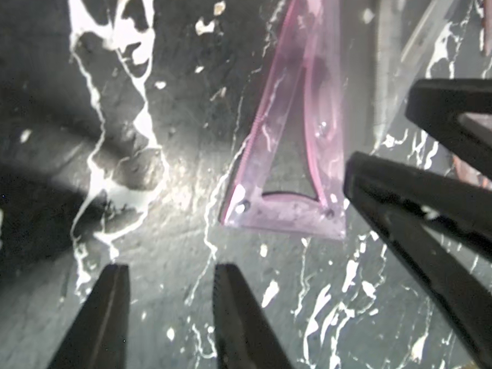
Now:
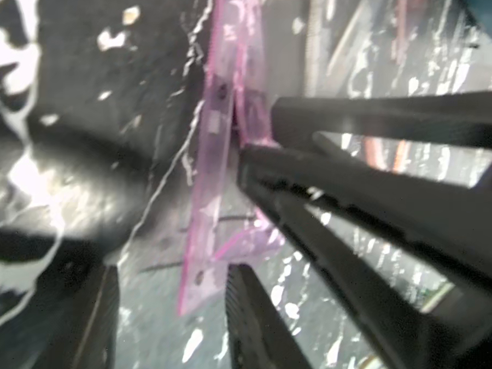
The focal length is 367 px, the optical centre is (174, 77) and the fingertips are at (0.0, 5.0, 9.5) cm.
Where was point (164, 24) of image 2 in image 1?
[246, 14]
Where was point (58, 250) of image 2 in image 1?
[164, 184]
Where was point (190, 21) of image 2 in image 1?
[267, 12]
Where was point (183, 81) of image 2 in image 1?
[261, 61]
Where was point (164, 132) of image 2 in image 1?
[245, 102]
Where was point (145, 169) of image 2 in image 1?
[230, 132]
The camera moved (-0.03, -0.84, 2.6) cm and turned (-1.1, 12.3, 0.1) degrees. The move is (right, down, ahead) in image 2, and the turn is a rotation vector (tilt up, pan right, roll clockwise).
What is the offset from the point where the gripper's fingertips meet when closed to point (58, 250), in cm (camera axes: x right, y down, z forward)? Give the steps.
Same point in image 1: (164, 184)
Lens distortion: small
Without the rotation = (164, 184) rotated by (1.1, -12.3, -0.1) degrees = (84, 179)
Parallax in y = 179 - 250 = -71 px
Pixels from centre = 179 - 77 = 102 px
Depth = (focal length * move down - pixels from centre * move ahead) / parallax = (367 * (-0.84) - 102 * 2.6) / (-71) = (-308.28 - 265.2) / (-71) = -573.48 / (-71) = 8.1 cm
Right of the camera: about -2.6 cm
Down from the camera: about 3.6 cm
From the fingertips = (right, down, depth) - fingertips = (-2.6, 3.6, 8.1) - (0.0, 5.0, 9.5) = (-2.6, -1.4, -1.4) cm
Between the fingers? no
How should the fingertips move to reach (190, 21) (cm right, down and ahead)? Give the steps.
Same point in image 1: (267, 12)
Lens distortion: small, but non-square pixels can throw off triangulation
Depth by eye: about 9.8 cm
Right of the camera = (x - centre x) * depth / focal length = (190 - 174) * 9.8 / 367 = 0.4 cm
Down from the camera = (y - centre y) * depth / focal length = (21 - 77) * 9.8 / 367 = -1.5 cm
From the fingertips = (right, down, depth) - fingertips = (0.4, -1.5, 9.8) - (0.0, 5.0, 9.5) = (0.4, -6.5, 0.3) cm
Between the fingers? no
